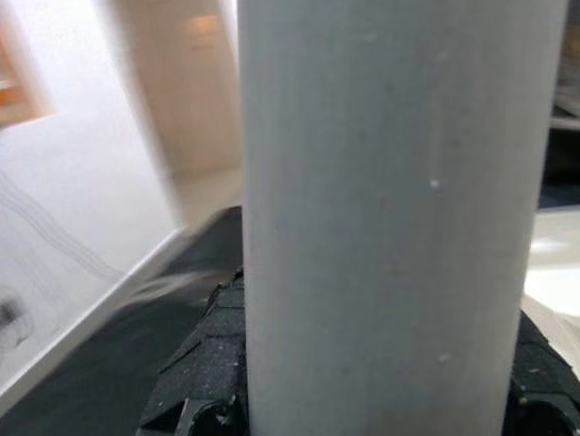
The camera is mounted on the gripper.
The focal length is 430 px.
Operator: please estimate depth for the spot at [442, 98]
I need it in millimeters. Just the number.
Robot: 48
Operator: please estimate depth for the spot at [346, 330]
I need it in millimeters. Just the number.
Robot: 51
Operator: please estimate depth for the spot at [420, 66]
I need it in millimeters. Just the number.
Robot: 47
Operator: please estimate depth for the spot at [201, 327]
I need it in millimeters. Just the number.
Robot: 71
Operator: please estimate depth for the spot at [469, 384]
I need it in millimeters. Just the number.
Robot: 53
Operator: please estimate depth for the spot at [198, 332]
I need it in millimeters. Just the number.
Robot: 71
